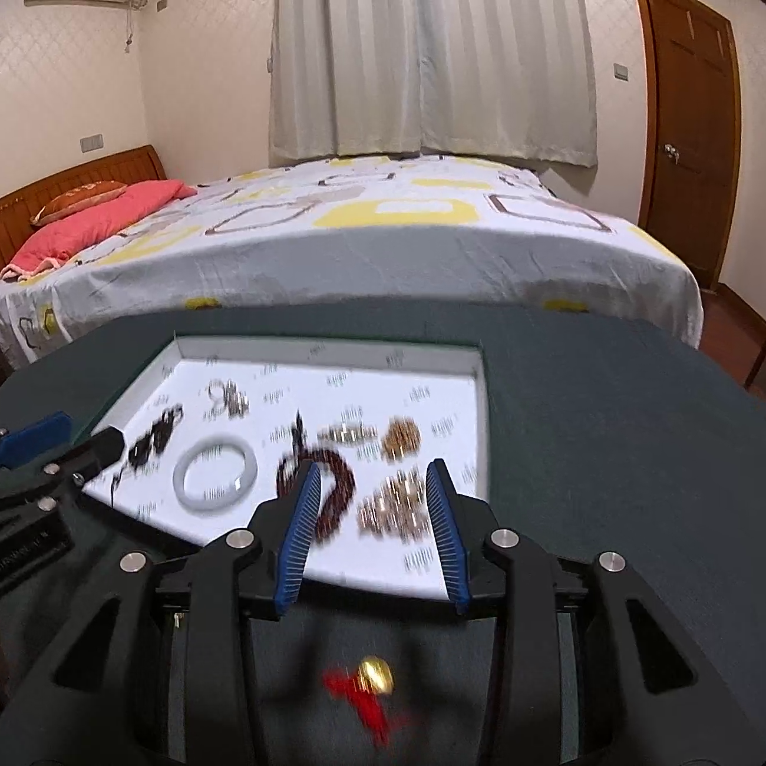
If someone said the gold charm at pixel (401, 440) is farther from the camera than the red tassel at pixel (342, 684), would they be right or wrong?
Right
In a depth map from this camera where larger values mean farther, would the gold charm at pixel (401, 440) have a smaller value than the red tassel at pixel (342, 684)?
No
